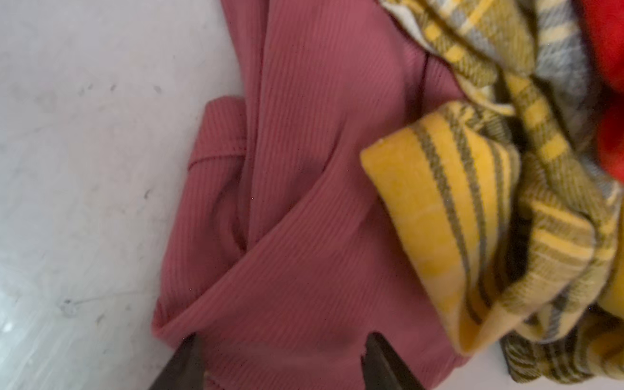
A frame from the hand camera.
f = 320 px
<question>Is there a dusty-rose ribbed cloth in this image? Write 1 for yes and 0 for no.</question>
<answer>1</answer>
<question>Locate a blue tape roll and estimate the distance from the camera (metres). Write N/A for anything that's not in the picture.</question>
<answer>N/A</answer>
